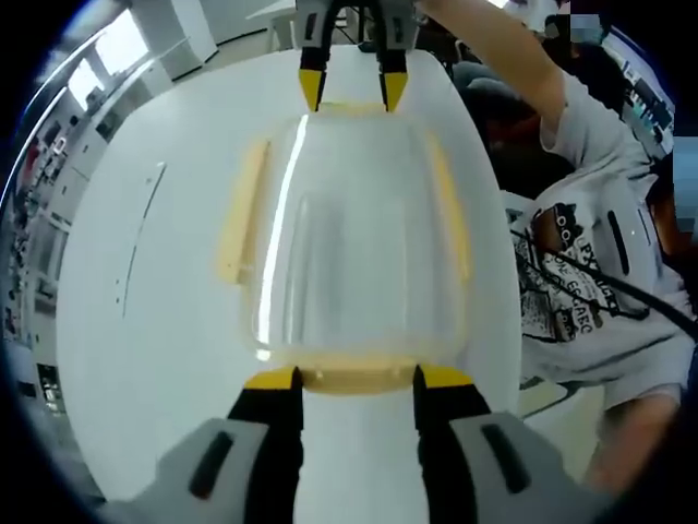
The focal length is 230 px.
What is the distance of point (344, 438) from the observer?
0.178 metres

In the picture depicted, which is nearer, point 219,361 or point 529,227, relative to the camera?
point 219,361

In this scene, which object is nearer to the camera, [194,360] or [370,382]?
[370,382]

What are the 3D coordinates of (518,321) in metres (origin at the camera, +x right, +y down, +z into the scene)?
(0.186, 0.069, 0.206)

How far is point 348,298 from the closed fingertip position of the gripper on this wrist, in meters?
0.090

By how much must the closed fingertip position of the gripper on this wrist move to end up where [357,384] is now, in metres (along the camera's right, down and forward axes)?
(0.004, 0.017, -0.012)

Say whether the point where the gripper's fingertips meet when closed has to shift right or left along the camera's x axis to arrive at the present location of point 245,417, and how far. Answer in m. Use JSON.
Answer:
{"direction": "left", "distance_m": 0.035}

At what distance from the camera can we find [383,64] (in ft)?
0.473

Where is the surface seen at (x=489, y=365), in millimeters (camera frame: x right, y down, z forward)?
(142, 110, 194)

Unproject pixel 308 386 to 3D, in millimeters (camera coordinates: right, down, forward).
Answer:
(-25, 68, 110)

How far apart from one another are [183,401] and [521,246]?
0.554 m

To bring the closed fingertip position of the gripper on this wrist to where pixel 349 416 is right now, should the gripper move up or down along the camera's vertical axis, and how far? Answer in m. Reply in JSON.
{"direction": "down", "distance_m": 0.099}

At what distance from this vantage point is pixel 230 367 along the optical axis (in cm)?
20.1

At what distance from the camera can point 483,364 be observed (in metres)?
0.195

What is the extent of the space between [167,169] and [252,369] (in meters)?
0.381

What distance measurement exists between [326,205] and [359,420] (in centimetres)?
20.8

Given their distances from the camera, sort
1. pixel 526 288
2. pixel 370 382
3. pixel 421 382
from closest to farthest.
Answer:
pixel 421 382 → pixel 370 382 → pixel 526 288

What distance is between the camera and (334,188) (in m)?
0.210

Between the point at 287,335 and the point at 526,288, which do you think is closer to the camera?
the point at 287,335

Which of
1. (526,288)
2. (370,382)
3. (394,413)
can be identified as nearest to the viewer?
(370,382)

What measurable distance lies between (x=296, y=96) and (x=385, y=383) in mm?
439

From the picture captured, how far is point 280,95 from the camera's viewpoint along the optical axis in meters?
0.334

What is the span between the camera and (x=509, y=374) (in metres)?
0.188

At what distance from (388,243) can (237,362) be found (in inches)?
7.73

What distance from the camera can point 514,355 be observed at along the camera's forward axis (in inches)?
7.67

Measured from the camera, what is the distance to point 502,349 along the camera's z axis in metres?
0.198

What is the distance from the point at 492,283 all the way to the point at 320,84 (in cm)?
26.4
